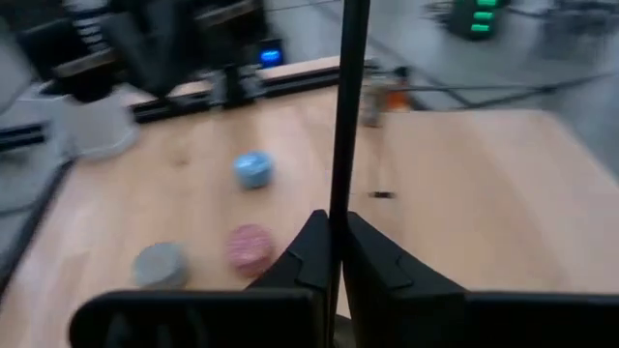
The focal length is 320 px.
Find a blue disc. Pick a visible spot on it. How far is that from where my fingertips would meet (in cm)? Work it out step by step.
Where the fingertips would meet: at (338, 226), depth: about 10.9 cm
Blue disc: at (252, 163), depth: about 51.9 cm
Forward = object depth - fingertip depth = 51.9 - 10.9 = 41.0 cm
Right of the fingertips: about -10.1 cm
Down from the fingertips: about -3.3 cm
Distance = sqrt(forward^2 + right^2 + down^2) = sqrt(41.0^2 + (-10.1)^2 + (-3.3)^2) = 42.4 cm
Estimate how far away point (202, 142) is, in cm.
64.7
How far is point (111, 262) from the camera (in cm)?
43.3
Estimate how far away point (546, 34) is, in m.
3.00
